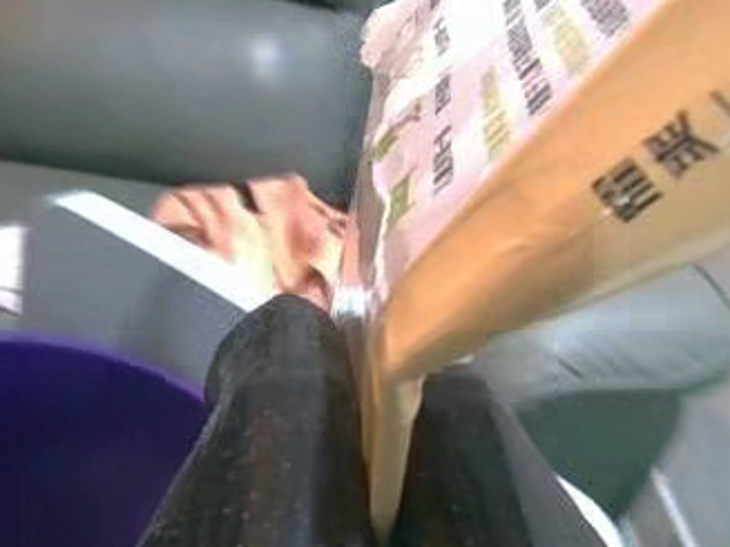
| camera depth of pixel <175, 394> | 46.6 centimetres |
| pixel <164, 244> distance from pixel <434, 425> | 44.0 centimetres |
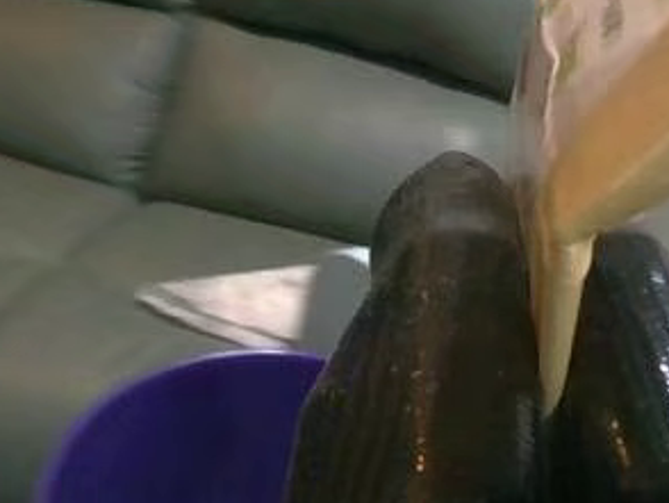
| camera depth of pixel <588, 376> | 6.4 centimetres |
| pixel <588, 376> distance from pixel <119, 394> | 50.7 centimetres |
